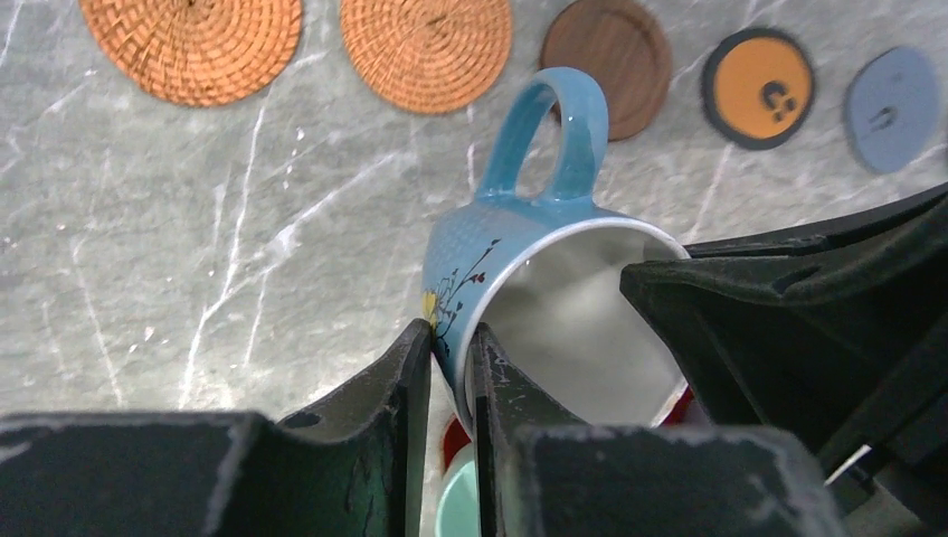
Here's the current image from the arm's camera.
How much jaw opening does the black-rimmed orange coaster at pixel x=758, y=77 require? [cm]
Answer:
8.5
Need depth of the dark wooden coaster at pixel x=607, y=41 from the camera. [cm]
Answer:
30.2
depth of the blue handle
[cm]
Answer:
13.6
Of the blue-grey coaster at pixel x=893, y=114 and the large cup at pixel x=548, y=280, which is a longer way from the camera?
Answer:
blue-grey coaster
